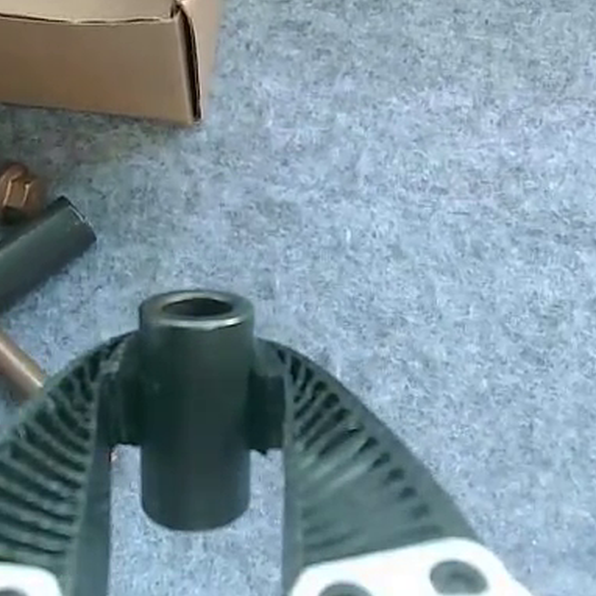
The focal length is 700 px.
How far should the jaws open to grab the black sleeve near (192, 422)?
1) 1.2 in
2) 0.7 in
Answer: 2
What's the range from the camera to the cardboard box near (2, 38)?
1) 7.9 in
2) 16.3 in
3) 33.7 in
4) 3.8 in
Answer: 1
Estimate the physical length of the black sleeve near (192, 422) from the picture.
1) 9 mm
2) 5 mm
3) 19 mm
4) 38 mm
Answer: 4
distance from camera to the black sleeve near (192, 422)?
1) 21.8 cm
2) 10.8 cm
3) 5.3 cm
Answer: 2
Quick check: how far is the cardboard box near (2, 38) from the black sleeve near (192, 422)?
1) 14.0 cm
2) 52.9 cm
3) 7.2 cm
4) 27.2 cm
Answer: 1
